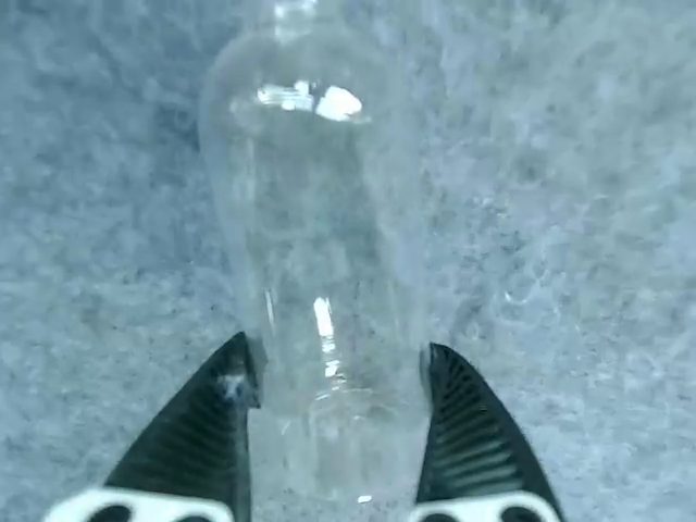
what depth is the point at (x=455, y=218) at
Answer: 0.123 m
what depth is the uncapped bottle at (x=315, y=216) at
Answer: 0.122 m
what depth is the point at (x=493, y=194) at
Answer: 0.121 m
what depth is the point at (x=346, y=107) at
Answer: 0.112 m
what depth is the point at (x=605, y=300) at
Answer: 0.131 m
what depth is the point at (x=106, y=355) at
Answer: 0.136 m
